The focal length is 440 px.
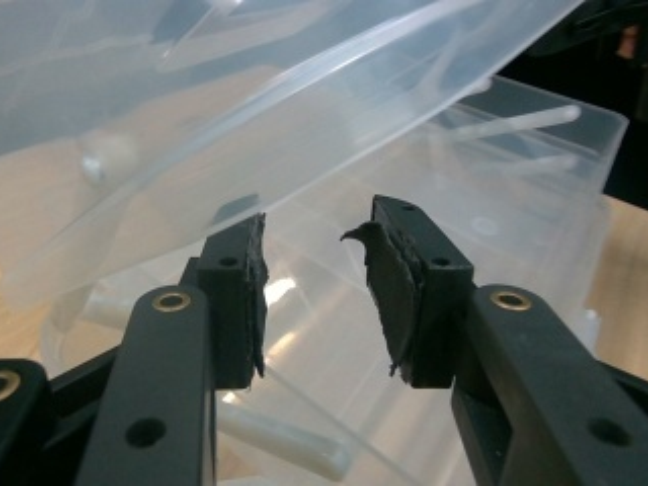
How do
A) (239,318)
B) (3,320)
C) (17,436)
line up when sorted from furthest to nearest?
(3,320), (239,318), (17,436)

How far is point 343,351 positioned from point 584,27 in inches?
9.74

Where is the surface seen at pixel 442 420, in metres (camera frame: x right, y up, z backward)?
(0.074, -0.111, -0.283)

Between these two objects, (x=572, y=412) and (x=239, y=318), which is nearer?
(x=572, y=412)

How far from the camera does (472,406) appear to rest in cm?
7.8

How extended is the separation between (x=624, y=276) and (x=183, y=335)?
1.553 ft

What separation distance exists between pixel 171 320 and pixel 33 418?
0.80 inches

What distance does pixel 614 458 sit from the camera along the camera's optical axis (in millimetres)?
51

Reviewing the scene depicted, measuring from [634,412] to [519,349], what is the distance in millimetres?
15

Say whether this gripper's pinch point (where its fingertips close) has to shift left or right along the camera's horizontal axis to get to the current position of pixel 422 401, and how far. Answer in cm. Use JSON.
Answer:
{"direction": "right", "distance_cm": 6.8}

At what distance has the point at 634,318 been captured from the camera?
0.386 metres

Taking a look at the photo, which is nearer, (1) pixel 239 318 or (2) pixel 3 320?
(1) pixel 239 318

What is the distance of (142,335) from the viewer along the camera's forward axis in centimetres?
5.9

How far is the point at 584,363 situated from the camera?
64mm

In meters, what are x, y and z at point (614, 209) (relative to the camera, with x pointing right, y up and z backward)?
(0.323, 0.037, -0.519)

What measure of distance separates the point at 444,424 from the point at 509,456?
23.8 centimetres

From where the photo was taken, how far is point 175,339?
5.9 cm

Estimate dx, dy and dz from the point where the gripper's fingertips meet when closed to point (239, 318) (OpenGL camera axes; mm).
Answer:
(-10, -18, 30)

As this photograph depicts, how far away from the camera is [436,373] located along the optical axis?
0.284 feet

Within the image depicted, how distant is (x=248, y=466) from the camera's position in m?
0.241

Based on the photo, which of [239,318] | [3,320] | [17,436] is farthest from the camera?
[3,320]

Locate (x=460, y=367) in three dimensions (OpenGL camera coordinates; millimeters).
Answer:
(24, -23, -82)

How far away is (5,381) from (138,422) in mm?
21

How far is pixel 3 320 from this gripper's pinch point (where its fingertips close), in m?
0.285

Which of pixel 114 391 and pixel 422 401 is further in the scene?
pixel 422 401

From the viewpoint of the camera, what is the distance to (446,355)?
8.6 centimetres

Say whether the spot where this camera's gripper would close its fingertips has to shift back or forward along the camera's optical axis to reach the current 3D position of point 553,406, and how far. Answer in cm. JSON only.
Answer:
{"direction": "back", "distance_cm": 5.0}
